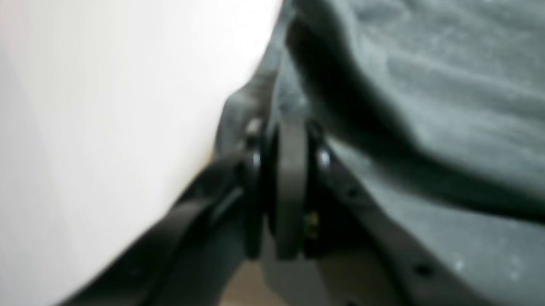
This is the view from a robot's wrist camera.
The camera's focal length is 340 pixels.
- Can you tell if the t-shirt near (x=493, y=121) is more than 10 centimeters away from the camera?
(A) No (B) Yes
- B
- I'd like the distance from the camera to the surface at (x=174, y=136).
(A) 52.7 centimeters (B) 19.9 centimeters (C) 32.4 centimeters
- B
- What's the range from the camera to the surface at (x=297, y=193)?
(A) 9.6 centimeters (B) 4.7 centimeters
- A
- I need the actual distance from the surface at (x=297, y=193) to the t-shirt near (x=493, y=121), not the on-screen one.
(A) 25.1 centimeters (B) 80.2 centimeters (C) 44.9 centimeters (D) 14.1 centimeters
- D
- Say whether the surface at (x=241, y=163) is located less than 20 centimeters from the camera that shot this.
(A) No (B) Yes
- B
- I want to know how far the surface at (x=174, y=136) is from the surface at (x=241, y=163).
(A) 2.6 centimeters (B) 11.6 centimeters (C) 5.5 centimeters (D) 24.5 centimeters
- B
- The surface at (x=463, y=187) is how far from the camera?
(A) 29.1 centimeters (B) 17.1 centimeters
- B
